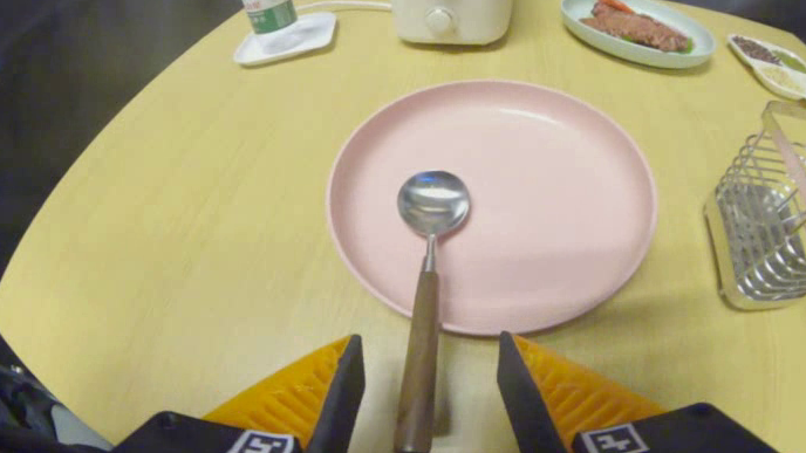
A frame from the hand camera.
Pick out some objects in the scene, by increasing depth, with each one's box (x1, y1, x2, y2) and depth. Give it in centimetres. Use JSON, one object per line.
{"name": "pink plate", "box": [327, 81, 657, 335], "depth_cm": 24.2}
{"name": "white coaster", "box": [233, 12, 336, 67], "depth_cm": 48.8}

